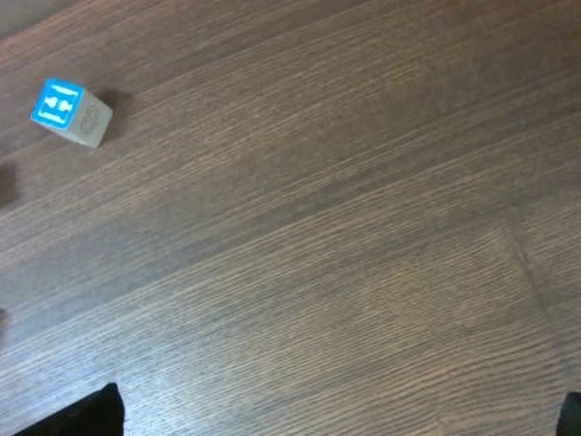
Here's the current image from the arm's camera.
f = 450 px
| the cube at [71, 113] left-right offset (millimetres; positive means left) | 173 |
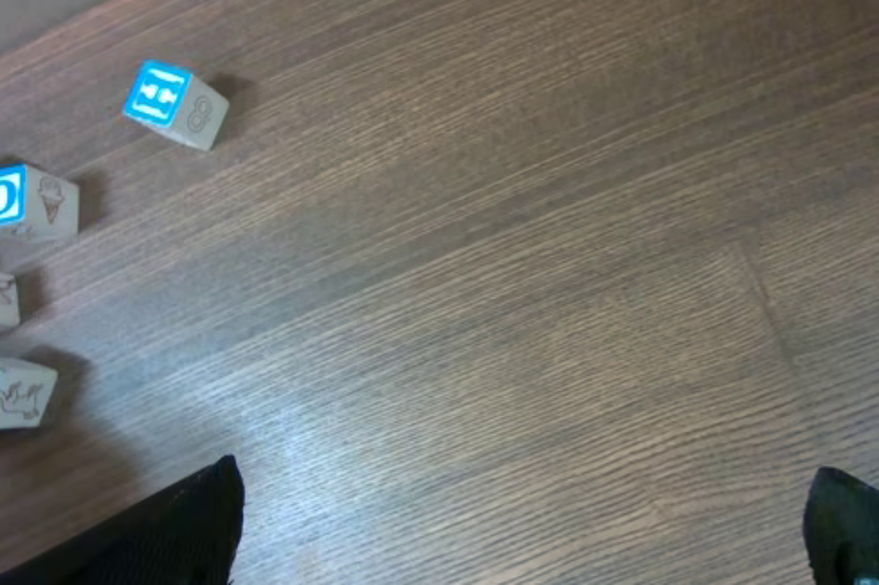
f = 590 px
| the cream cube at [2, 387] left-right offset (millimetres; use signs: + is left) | 250 |
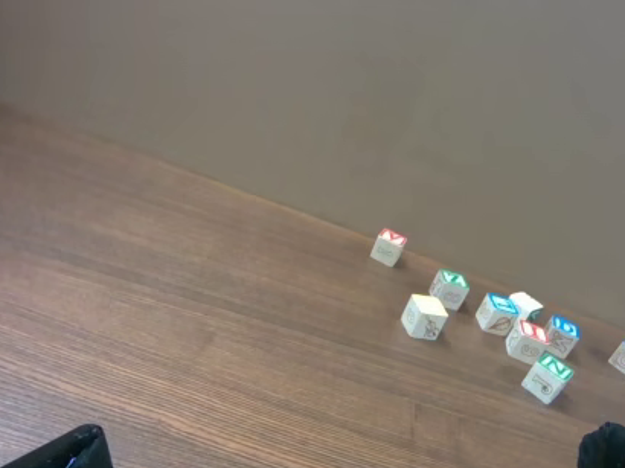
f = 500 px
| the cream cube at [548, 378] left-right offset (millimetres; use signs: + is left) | -173 |
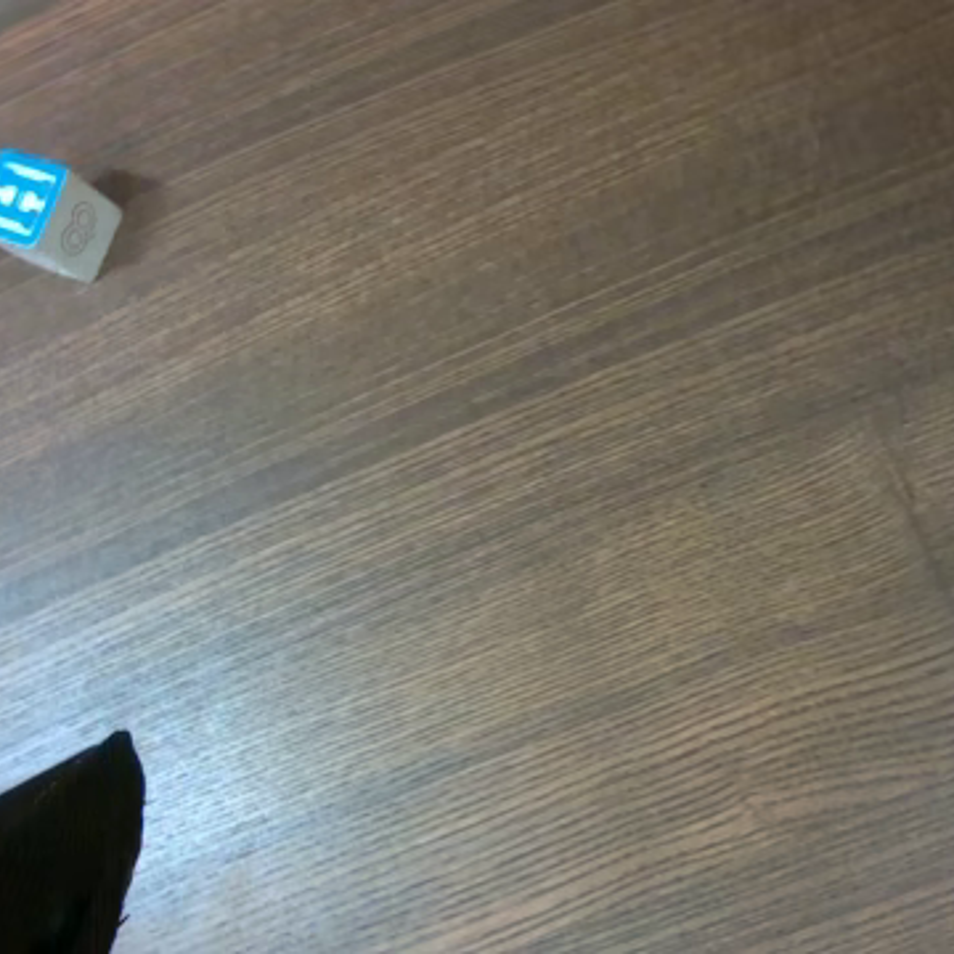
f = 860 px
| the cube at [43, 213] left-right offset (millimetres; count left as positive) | 173 |
